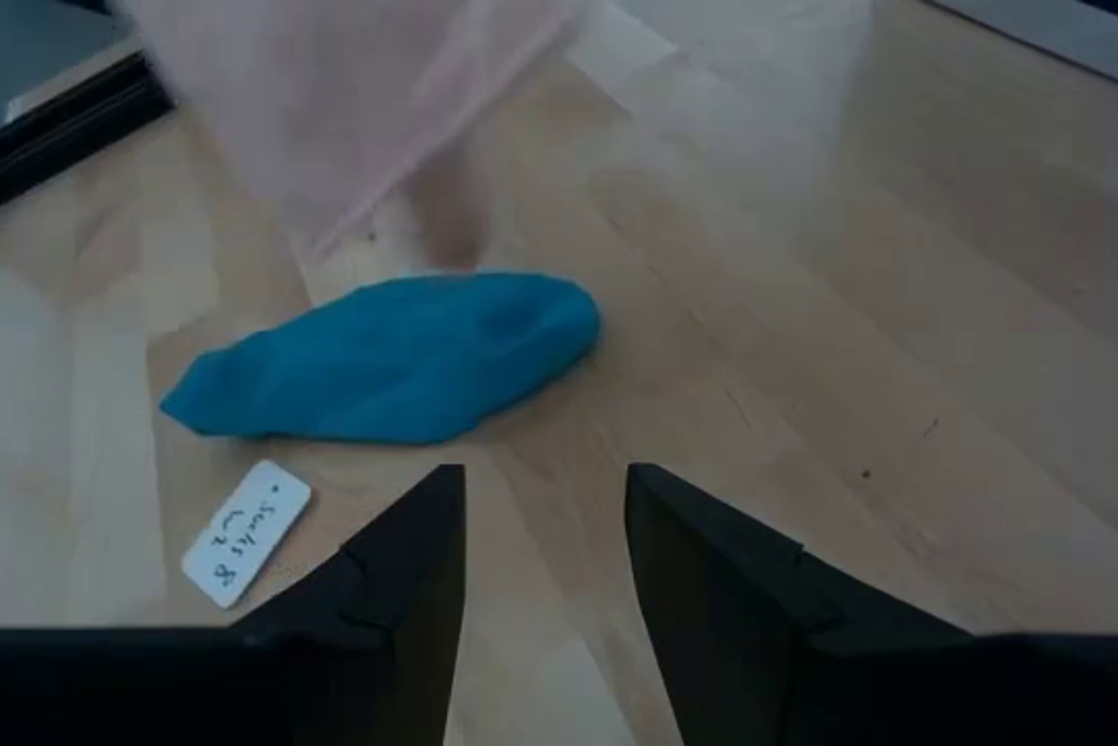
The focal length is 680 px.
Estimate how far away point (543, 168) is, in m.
0.32
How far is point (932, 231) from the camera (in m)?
0.24
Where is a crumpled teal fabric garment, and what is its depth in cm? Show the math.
Position in the image: (384, 357)
Endpoints: (183, 374), (588, 350)
Apparent span = sqrt((588 - 183)^2 + (374 - 350)^2) = 406 px
Real span: about 16.3 cm
Distance from the camera = focal length * real span / apparent span = 680 * 16.3 / 406 = 27.3 cm
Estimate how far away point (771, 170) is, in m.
0.28
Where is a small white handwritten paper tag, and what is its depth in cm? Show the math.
Position in the image: (245, 531)
Endpoints: (201, 589), (291, 476)
Apparent span = sqrt((291 - 201)^2 + (589 - 476)^2) = 144 px
Real span: about 5.3 cm
Distance from the camera = focal length * real span / apparent span = 680 * 5.3 / 144 = 25.0 cm
